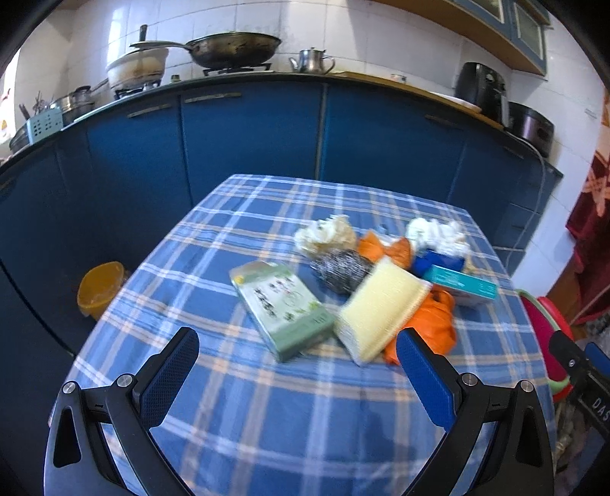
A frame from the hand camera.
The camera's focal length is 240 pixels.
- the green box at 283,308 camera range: 7.7 inches
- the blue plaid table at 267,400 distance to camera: 6.2 inches
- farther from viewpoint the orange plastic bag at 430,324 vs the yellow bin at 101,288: the yellow bin
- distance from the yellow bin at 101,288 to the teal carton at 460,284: 40.7 inches
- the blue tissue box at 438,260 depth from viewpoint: 9.3 inches
